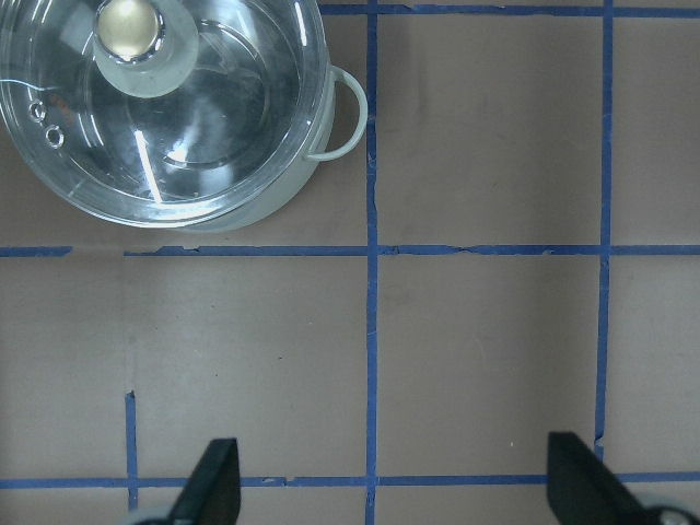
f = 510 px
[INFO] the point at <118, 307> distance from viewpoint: 512 millimetres.
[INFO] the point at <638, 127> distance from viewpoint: 511 millimetres.
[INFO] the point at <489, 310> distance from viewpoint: 518 millimetres.
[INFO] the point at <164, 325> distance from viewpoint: 514 millimetres.
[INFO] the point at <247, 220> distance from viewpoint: 459 millimetres.
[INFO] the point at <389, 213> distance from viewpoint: 511 millimetres.
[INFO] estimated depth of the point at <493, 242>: 514 millimetres.
